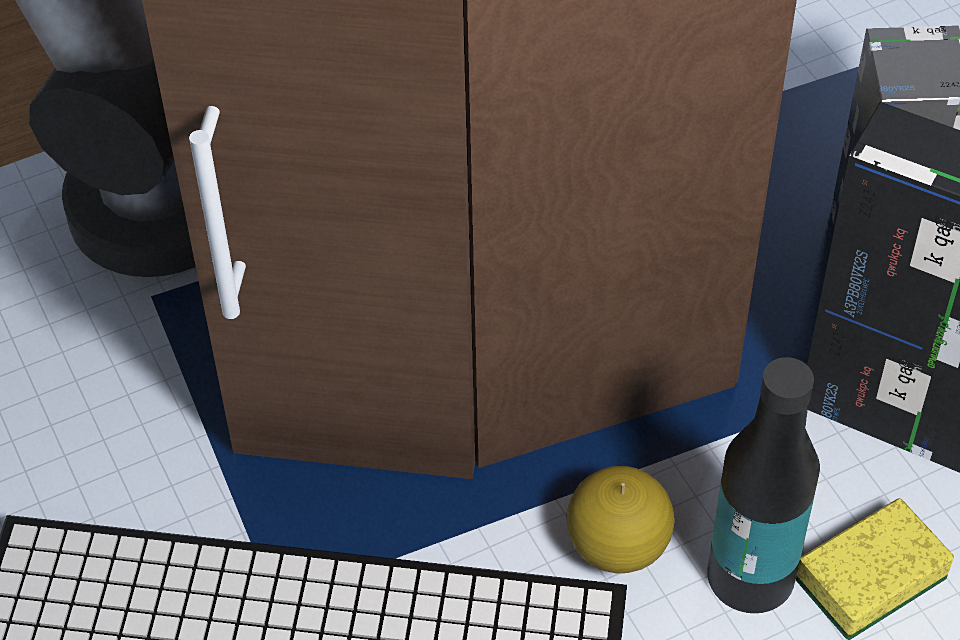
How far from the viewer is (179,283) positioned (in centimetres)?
151.7

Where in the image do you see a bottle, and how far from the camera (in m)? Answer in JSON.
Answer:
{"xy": [766, 495], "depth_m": 1.224}

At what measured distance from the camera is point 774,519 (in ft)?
4.07

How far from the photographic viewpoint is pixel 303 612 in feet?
4.34

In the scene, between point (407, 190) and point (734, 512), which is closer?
point (407, 190)

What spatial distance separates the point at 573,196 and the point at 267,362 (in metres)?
0.25

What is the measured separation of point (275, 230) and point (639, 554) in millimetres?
331

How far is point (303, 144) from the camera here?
114.3cm

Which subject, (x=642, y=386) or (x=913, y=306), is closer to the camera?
(x=913, y=306)

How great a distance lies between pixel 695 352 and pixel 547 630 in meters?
0.23

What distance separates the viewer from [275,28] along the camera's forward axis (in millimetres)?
1071

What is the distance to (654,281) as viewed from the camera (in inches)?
51.63

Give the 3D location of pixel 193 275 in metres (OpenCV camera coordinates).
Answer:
(-0.221, -0.034, 1.522)

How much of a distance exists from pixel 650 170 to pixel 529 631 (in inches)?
12.71

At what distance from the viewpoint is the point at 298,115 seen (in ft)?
3.69

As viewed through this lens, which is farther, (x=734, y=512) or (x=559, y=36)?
(x=734, y=512)

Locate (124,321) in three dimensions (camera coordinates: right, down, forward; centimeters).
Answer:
(-26.9, 0.1, 149.6)

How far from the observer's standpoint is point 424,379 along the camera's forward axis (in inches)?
51.66
